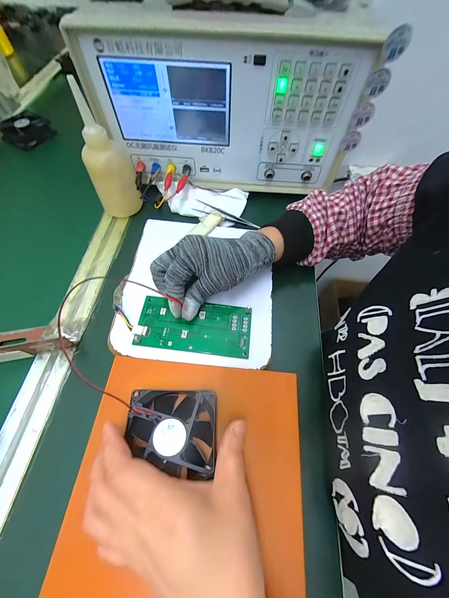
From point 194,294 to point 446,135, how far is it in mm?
604

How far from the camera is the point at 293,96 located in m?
0.295

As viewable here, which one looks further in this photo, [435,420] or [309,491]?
[309,491]

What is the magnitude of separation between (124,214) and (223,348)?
0.909 ft

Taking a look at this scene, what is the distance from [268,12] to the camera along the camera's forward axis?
277mm

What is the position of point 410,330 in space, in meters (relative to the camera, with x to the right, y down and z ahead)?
(0.147, 0.025, 0.186)

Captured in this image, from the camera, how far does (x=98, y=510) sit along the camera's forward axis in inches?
6.32

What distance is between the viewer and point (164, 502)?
150mm

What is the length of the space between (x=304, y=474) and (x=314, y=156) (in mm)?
406

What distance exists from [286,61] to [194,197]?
19.6 centimetres

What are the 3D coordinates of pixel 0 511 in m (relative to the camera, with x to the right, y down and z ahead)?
(-0.203, 0.192, 0.211)

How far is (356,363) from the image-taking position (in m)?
0.210

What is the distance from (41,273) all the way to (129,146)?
303 millimetres

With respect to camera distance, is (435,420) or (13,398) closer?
(435,420)

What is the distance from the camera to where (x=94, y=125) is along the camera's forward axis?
0.302 metres

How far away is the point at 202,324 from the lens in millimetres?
287

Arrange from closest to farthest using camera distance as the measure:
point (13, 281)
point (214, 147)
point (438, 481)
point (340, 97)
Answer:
point (438, 481) → point (340, 97) → point (214, 147) → point (13, 281)

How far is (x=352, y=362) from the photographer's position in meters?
0.215

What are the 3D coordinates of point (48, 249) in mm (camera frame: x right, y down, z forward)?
(-339, -94, 462)

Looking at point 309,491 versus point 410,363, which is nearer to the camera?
point 410,363

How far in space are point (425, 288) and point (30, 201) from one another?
0.609 meters

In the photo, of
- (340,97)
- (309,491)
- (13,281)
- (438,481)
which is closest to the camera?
(438,481)

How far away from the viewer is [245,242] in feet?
0.902
